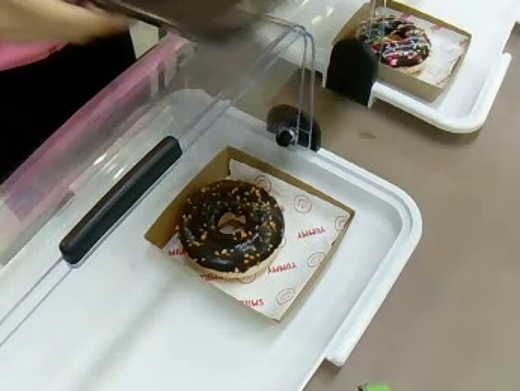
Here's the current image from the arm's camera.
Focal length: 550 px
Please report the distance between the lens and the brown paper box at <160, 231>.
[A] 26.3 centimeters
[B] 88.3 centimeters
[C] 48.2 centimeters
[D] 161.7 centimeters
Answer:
C
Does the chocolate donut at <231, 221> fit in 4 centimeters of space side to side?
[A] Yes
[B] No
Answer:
B
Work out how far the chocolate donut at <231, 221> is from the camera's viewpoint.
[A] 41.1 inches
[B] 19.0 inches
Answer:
B
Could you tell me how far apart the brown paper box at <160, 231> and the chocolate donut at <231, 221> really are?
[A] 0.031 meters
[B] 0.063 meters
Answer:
B
